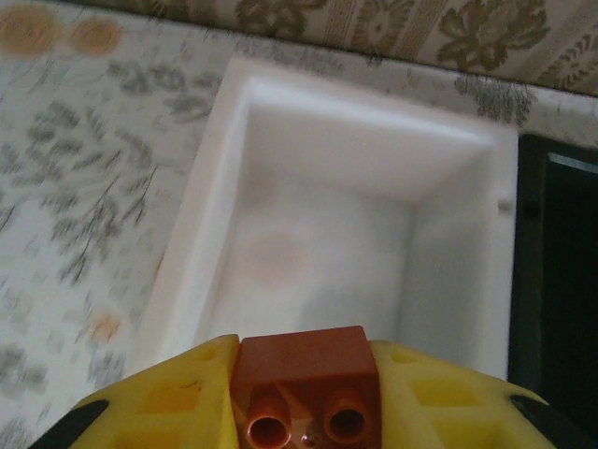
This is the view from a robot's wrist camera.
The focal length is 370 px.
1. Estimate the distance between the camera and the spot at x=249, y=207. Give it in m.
I'd estimate 0.207 meters.
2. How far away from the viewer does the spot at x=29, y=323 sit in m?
Depth: 0.179 meters.
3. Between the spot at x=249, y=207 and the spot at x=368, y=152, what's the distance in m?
Best guess: 0.076 meters.
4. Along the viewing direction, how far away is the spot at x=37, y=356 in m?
0.176 meters, roughly.
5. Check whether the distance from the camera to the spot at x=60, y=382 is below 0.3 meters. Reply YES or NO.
YES
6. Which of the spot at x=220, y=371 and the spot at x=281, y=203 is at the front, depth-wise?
The spot at x=220, y=371 is in front.
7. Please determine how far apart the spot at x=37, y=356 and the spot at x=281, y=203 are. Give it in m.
0.144 meters or so.
